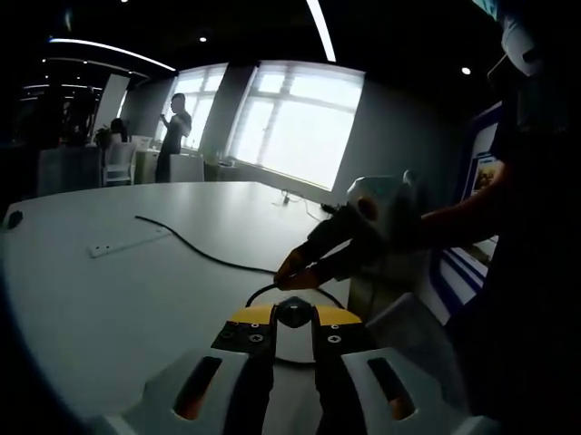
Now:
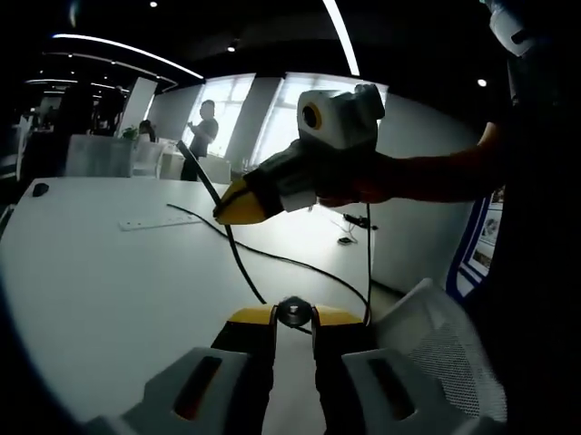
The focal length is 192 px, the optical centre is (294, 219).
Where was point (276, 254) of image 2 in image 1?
[249, 264]
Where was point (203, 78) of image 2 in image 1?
[176, 70]
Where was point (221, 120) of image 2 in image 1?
[193, 113]
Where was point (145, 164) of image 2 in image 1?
[118, 166]
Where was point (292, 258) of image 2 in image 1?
[265, 268]
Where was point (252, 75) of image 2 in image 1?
[225, 65]
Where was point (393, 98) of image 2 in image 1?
[370, 86]
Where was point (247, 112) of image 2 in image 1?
[220, 103]
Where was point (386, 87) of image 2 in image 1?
[363, 73]
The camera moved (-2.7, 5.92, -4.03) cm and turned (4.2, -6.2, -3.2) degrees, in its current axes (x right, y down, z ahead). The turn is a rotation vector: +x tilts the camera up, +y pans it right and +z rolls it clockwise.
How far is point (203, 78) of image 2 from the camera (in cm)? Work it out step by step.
Same point in image 1: (176, 70)
Lens distortion: too large to triangulate
Estimated depth ≈ 359.9 cm
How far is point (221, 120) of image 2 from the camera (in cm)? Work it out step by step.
Same point in image 1: (193, 113)
Lens distortion: too large to triangulate
Estimated depth ≈ 340.4 cm
